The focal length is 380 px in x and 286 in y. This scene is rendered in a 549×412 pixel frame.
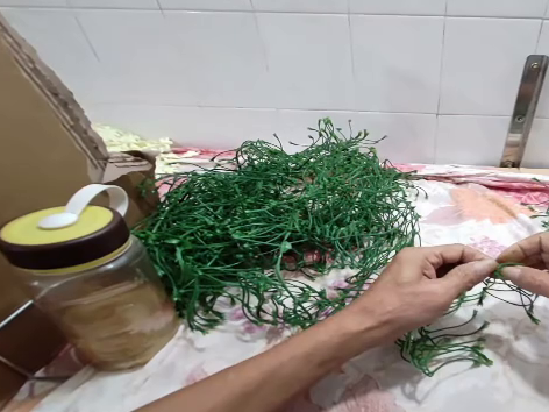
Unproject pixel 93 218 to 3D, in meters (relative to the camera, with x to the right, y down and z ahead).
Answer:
(-0.114, 0.011, 0.320)

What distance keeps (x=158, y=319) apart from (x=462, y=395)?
0.275m

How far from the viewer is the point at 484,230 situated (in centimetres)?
45.2

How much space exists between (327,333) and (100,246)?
0.174m

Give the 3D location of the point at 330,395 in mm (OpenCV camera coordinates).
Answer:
(45, 203, 313)

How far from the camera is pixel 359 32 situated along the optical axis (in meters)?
0.577

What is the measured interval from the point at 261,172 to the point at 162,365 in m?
0.281

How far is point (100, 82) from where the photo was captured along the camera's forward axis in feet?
2.731

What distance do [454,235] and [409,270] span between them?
0.226 m

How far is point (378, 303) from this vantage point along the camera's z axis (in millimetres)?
268

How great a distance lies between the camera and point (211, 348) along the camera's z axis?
39.4cm

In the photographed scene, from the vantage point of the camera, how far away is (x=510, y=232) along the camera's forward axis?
1.436ft

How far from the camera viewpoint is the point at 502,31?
1.593 ft

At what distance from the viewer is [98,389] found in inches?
15.02

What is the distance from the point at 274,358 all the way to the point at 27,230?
0.633ft

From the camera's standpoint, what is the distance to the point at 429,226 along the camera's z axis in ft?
1.594

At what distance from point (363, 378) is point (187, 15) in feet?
2.333

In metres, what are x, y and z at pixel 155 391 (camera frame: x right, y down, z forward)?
(-0.089, 0.201, 0.368)
